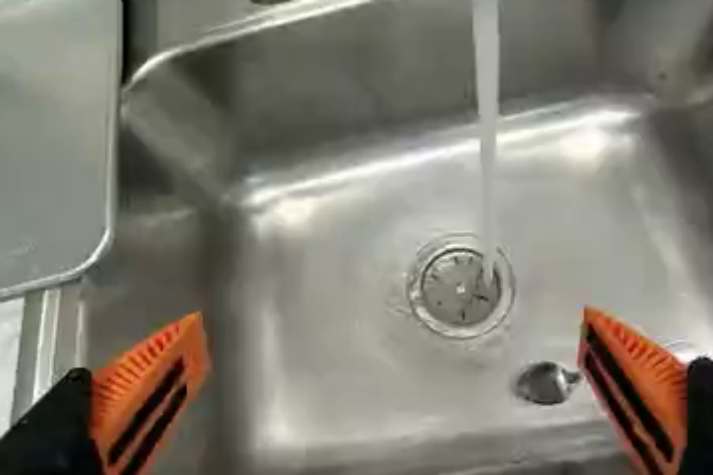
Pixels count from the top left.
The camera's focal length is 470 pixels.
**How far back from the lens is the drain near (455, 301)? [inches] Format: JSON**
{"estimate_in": 20.0}

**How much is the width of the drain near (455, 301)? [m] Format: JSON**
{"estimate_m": 0.112}

